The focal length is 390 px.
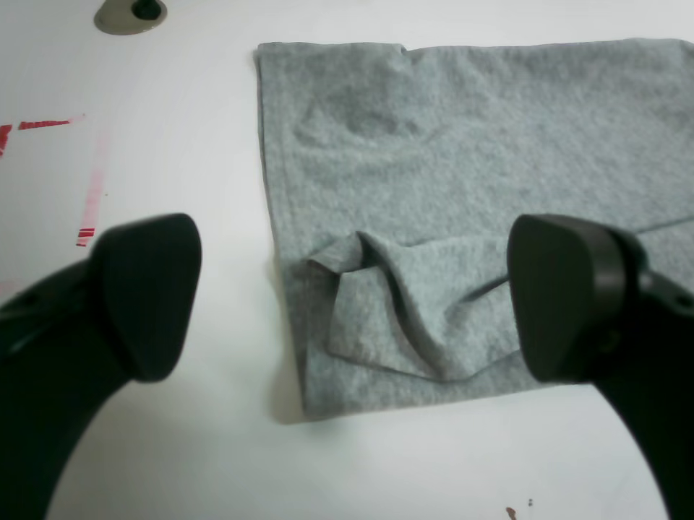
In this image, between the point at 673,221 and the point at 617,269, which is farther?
the point at 673,221

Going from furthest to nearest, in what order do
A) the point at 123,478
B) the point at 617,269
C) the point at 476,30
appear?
the point at 476,30 > the point at 123,478 > the point at 617,269

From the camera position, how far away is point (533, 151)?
0.295 meters

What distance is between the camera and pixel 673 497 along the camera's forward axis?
0.194 ft

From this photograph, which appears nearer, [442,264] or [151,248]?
[151,248]

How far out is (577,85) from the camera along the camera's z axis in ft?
1.077

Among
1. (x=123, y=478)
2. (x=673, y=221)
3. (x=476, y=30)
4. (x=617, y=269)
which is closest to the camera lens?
(x=617, y=269)

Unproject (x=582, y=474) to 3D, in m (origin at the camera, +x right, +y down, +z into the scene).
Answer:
(0.112, 0.103, 0.180)

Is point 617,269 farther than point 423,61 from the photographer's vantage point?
No

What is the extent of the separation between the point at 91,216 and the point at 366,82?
227mm

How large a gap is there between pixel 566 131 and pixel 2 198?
421 millimetres

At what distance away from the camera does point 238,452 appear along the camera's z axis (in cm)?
19.3

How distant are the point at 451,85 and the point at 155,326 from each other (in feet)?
1.043

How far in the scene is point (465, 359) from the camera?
208 mm

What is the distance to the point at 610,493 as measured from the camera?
0.575 feet

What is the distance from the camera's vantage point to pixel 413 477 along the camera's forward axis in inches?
7.20

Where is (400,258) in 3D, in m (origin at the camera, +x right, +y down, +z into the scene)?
(0.030, -0.001, 0.215)

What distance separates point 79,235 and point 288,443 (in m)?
0.194

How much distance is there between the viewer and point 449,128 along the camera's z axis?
30.8 centimetres

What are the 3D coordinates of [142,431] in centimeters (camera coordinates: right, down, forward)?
(-10.2, 8.6, 20.0)

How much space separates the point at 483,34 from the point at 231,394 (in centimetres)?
38.4

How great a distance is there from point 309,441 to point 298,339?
0.175 ft

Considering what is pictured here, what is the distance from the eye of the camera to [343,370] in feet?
0.683
